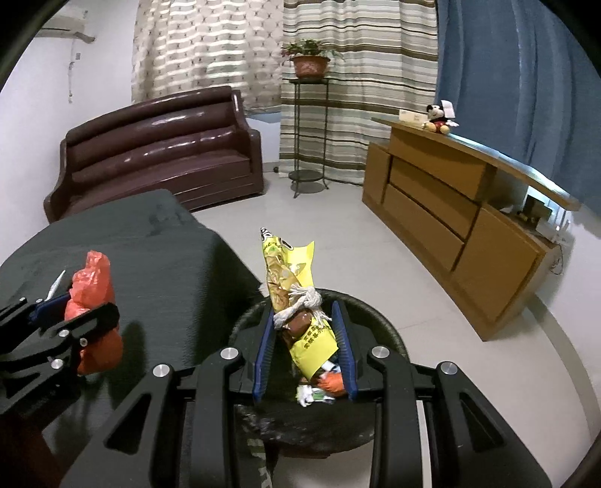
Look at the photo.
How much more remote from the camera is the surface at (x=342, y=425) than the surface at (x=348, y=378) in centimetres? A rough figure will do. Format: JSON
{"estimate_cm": 14}
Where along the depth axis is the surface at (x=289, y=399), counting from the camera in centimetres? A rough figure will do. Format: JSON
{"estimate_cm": 28}
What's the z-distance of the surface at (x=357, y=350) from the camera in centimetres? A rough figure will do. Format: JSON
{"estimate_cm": 8}
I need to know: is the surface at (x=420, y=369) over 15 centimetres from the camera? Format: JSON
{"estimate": false}
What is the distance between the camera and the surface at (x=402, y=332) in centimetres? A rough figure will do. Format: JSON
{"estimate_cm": 80}
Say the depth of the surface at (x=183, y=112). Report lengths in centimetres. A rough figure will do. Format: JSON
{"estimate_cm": 155}
